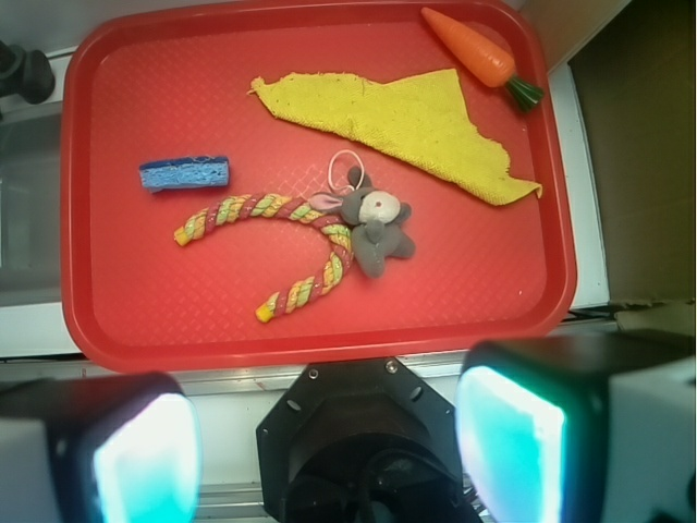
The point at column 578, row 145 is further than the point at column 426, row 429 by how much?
Estimated 5.1cm.

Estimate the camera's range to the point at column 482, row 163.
Roughly 28.7cm from the viewpoint.

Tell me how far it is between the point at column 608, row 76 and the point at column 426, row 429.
About 31.2cm, straight-line.

